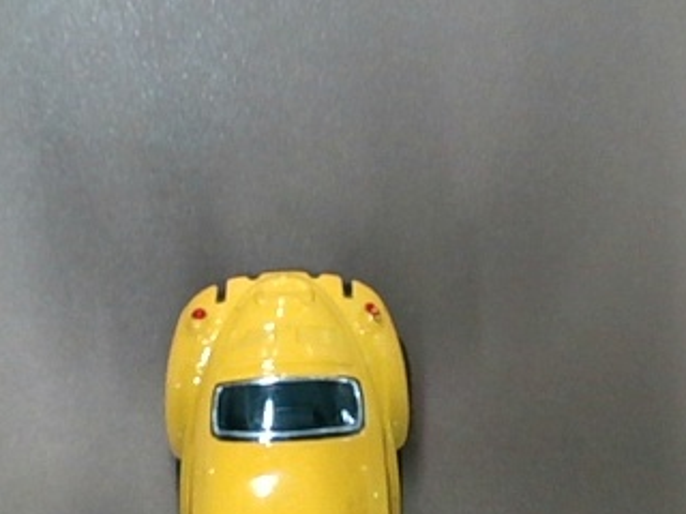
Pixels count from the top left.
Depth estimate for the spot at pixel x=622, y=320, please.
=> 18.3 centimeters
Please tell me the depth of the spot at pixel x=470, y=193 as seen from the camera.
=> 17.8 centimeters
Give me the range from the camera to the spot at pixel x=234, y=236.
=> 17.6 centimeters
